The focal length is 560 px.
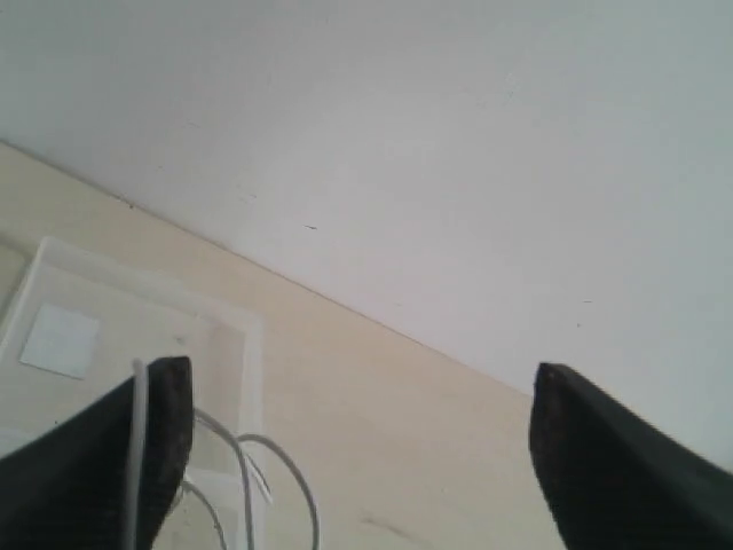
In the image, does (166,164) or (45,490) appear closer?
(45,490)

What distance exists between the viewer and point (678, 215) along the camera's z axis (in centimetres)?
34.9

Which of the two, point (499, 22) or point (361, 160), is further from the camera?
point (361, 160)

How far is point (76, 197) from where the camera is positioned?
0.975 ft

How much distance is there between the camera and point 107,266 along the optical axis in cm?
28.0

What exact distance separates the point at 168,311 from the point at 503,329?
235mm

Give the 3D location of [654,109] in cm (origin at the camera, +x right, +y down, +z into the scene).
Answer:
(15.3, -7.3, 29.9)

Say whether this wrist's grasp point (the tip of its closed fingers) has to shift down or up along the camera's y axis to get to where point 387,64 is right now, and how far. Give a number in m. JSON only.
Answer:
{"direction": "up", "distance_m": 0.121}

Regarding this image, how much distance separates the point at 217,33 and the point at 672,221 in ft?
0.939

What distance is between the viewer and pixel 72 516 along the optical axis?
0.220 feet

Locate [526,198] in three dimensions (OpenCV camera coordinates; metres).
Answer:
(0.095, -0.029, 0.333)

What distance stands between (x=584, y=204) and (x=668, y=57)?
9.1 centimetres

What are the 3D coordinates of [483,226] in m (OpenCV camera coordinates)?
(0.073, -0.014, 0.344)

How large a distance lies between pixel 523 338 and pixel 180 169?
0.267 meters

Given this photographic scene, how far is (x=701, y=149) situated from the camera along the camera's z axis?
0.318 metres

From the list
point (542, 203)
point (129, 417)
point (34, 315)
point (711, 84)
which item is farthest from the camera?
point (542, 203)

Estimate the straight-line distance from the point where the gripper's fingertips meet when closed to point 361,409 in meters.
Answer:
0.218

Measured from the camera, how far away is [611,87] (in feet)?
0.951

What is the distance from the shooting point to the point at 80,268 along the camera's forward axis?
0.269 meters

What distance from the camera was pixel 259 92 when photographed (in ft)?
0.915

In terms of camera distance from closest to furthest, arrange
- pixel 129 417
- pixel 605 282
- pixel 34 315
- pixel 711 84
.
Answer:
pixel 129 417, pixel 34 315, pixel 711 84, pixel 605 282

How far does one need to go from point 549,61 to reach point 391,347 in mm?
206

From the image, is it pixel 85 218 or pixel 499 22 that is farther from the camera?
pixel 85 218

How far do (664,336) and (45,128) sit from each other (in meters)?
0.428

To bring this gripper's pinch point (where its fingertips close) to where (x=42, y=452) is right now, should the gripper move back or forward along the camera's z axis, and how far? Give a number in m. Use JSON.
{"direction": "back", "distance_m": 0.040}

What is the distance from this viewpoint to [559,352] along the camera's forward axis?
43.0 cm

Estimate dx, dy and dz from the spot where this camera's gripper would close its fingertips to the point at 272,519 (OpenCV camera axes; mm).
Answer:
(-42, 86, 127)
